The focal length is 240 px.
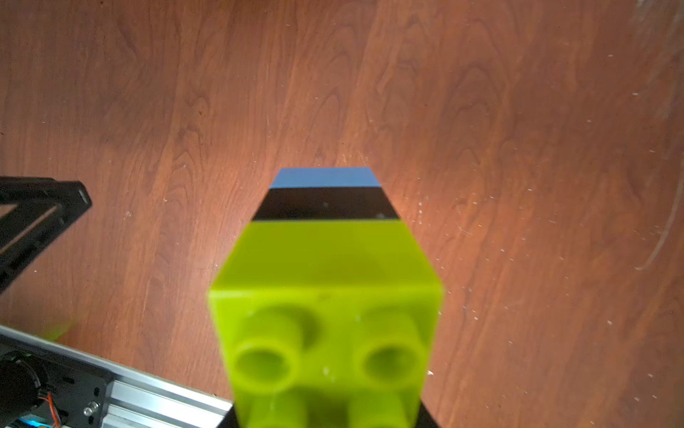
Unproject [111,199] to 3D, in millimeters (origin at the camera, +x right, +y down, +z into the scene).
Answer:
(-237, -12, 254)

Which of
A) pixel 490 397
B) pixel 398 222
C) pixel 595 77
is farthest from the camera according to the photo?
pixel 490 397

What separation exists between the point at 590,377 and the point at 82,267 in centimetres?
56.6

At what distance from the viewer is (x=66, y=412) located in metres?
0.278

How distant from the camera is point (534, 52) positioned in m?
0.235

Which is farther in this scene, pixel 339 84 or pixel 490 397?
pixel 490 397

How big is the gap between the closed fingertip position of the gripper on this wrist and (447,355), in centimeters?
23.0

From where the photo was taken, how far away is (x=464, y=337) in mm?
261

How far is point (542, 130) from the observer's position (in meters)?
0.240

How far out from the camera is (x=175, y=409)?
0.278m

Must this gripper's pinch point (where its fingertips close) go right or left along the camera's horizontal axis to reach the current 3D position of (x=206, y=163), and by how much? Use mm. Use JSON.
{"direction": "left", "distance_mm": 135}

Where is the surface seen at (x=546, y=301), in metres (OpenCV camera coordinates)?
(0.226, 0.089, 0.255)

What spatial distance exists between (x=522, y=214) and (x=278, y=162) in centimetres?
25.8

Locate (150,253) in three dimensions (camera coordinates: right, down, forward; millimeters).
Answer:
(-200, 41, 259)

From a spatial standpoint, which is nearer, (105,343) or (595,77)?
(595,77)

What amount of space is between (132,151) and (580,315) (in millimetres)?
500

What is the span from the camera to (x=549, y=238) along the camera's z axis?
0.817 feet

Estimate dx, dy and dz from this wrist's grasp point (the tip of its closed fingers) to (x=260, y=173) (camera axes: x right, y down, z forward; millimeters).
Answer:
(-78, -88, 155)

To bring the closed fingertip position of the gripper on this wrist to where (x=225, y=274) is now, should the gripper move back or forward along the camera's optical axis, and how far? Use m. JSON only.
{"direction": "back", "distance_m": 0.049}

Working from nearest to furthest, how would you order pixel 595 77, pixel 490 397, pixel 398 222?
pixel 398 222 → pixel 595 77 → pixel 490 397

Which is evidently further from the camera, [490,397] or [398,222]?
[490,397]

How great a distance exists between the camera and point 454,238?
25.3cm

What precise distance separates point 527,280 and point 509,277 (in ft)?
0.062

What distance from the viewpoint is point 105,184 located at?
0.252 meters

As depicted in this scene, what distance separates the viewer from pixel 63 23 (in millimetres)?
238

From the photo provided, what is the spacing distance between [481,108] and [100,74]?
38.6 centimetres
